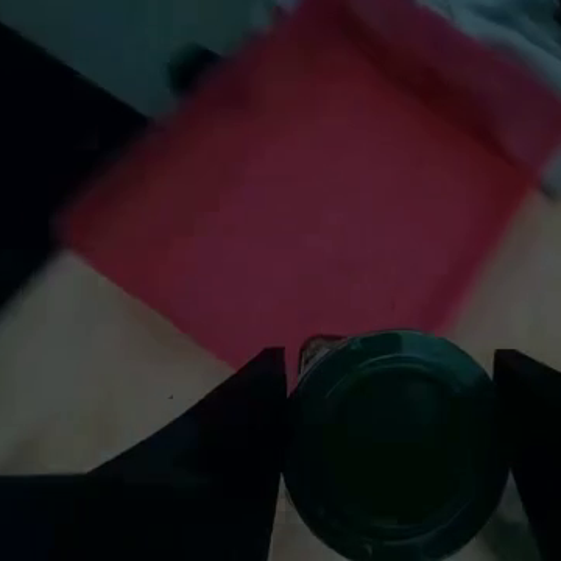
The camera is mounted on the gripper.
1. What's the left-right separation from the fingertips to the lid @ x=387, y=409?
Left 0.004 metres.
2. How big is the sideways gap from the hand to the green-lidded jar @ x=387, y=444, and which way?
Left 0.004 metres.
